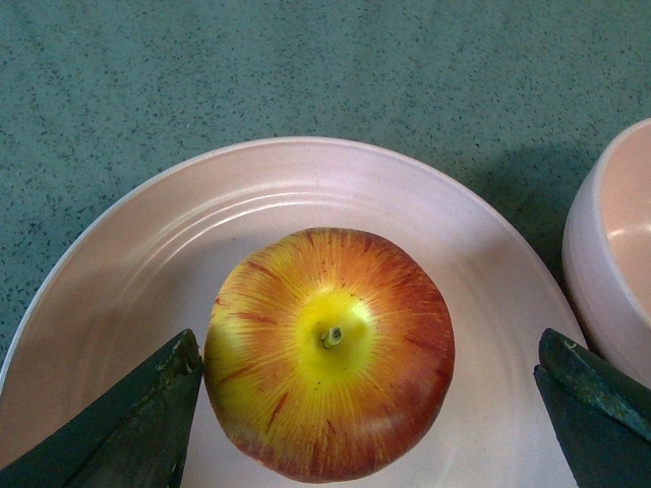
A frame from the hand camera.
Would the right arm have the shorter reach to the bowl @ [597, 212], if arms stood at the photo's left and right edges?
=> Yes.
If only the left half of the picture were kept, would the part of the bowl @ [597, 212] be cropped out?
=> Yes.
